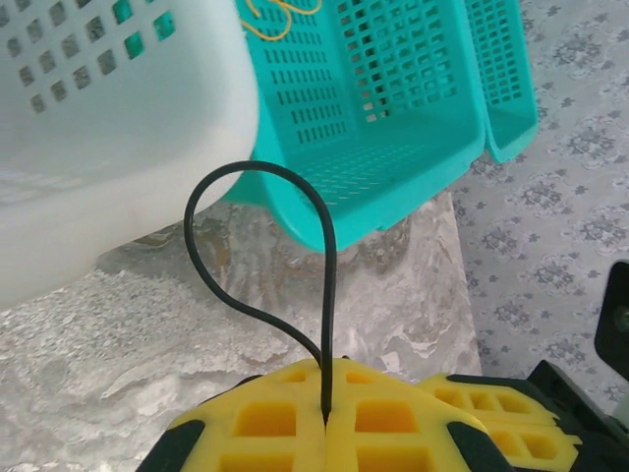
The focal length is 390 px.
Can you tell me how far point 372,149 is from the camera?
30.4 cm

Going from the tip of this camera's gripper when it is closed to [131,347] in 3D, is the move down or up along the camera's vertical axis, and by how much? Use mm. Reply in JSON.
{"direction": "down", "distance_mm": 19}

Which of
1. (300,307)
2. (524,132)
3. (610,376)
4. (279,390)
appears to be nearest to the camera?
(279,390)

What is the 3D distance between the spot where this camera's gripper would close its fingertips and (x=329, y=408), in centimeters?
2.6

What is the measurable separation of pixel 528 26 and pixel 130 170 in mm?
586

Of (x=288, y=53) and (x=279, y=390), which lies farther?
(x=288, y=53)

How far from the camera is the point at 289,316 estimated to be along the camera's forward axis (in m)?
0.271

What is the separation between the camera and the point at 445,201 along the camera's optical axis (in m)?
0.510

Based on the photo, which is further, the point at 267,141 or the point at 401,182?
the point at 401,182

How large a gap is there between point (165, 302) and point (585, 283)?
1.807 feet

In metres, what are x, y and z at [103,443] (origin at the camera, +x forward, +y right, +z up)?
(0.173, -0.098, -0.094)

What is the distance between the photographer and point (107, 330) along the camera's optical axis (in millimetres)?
179

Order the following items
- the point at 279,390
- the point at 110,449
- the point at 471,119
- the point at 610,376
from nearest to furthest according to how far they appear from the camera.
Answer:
the point at 279,390 < the point at 110,449 < the point at 471,119 < the point at 610,376

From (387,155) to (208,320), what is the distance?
6.39 inches

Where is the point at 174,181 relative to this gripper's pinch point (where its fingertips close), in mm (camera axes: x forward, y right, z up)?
(1, -37, 48)

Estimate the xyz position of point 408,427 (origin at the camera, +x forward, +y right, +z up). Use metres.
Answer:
(0.067, 0.016, -0.033)

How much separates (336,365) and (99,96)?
0.117m

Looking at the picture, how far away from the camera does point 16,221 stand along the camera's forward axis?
69 millimetres

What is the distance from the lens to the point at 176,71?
0.111 metres

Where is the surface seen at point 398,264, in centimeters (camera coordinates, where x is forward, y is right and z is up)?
(39.7, 8.1, -2.8)

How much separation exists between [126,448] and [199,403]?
41 mm

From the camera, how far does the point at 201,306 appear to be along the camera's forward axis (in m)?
0.219

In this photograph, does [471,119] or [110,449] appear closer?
[110,449]

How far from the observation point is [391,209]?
18.3 centimetres

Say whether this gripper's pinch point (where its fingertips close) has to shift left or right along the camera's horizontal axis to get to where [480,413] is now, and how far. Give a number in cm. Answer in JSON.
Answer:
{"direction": "right", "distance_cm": 5.7}

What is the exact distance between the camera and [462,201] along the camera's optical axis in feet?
1.973

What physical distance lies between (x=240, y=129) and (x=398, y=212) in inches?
4.00
